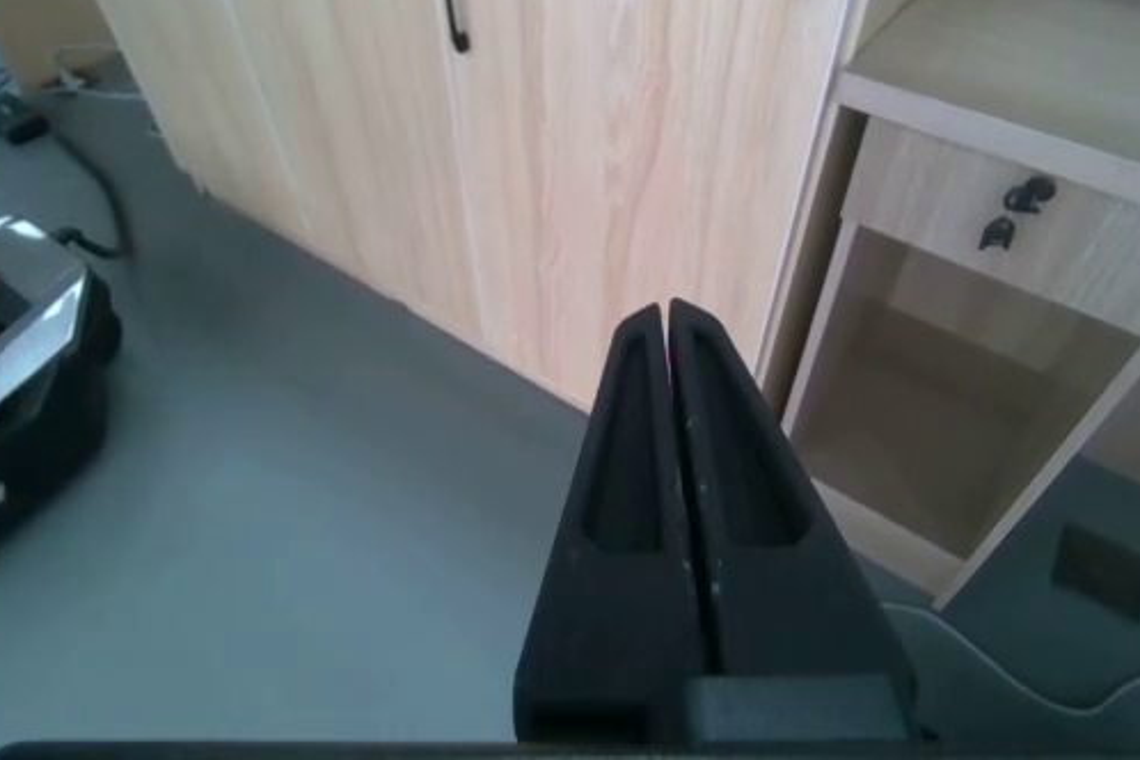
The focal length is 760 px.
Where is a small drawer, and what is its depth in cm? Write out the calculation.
Location: (1118, 259)
Edge pixels: (1027, 288), (1063, 182)
Apparent span = sqrt((1063 - 1027)**2 + (288 - 182)**2) = 112 px
Physical span ~ 9.6 cm
Depth = focal length * physical span / apparent span = 760 * 9.6 / 112 = 65.1 cm
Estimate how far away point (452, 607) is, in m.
1.00
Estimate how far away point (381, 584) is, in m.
1.01
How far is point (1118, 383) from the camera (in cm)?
67.4
